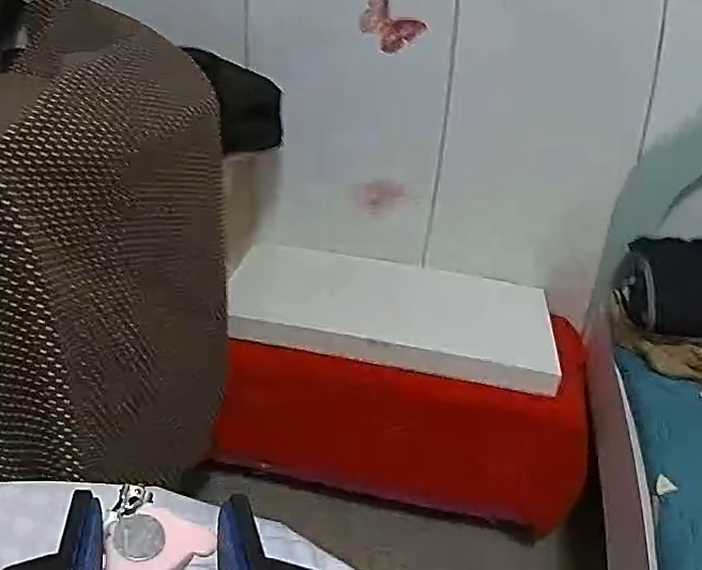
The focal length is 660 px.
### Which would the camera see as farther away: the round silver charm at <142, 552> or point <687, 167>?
Probably point <687, 167>.

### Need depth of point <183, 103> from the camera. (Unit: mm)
It's roughly 882mm from the lens.

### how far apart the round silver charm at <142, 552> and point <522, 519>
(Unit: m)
~1.22m

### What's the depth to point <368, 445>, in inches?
I'd estimate 47in.

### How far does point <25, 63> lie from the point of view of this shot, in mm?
999mm.

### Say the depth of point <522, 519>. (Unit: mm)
I'd estimate 1210mm.

